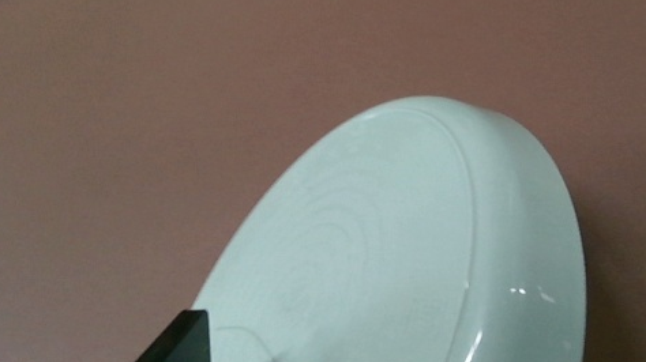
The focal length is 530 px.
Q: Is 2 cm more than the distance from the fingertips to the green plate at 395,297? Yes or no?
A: No.
